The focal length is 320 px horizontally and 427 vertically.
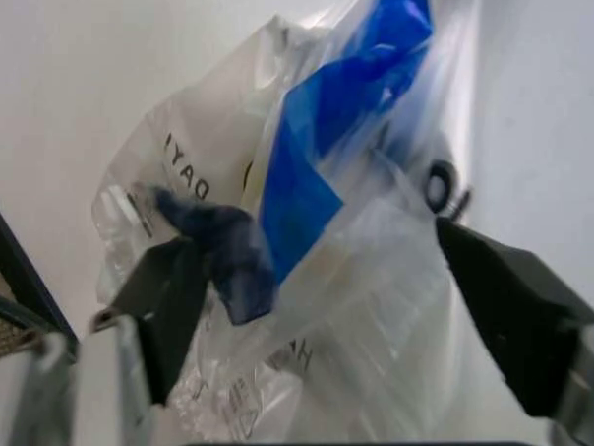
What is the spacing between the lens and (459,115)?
240 mm

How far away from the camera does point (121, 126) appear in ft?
1.245

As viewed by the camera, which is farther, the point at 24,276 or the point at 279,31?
the point at 24,276

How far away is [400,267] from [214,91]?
19.0cm

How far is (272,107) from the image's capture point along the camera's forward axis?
267 mm

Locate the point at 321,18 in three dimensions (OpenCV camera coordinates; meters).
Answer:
(0.022, -0.142, 0.297)

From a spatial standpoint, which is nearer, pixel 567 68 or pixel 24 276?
pixel 567 68

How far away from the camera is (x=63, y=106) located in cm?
41.2

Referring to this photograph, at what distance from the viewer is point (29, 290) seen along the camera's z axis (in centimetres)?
41.9

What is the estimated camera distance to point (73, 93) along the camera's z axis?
0.406m

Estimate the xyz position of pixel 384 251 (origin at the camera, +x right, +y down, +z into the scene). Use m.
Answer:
(0.069, 0.017, 0.254)

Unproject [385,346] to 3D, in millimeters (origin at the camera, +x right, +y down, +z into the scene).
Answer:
(69, 72, 250)

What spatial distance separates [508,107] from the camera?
0.828 feet

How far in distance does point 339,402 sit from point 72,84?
1.420 ft

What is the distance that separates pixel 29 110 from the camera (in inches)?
17.10

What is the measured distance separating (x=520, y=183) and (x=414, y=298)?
0.358 ft

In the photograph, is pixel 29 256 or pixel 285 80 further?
pixel 29 256

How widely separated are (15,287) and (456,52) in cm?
57.0

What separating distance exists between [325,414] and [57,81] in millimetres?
454

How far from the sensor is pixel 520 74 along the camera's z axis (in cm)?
24.9

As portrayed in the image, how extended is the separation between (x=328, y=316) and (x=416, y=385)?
0.253ft
